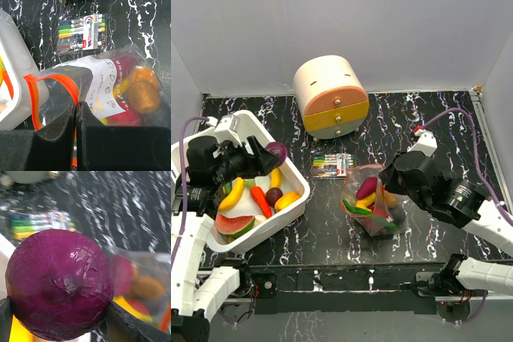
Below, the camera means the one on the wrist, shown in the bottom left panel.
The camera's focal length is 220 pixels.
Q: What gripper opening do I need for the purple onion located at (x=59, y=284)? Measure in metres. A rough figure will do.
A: ~0.07 m
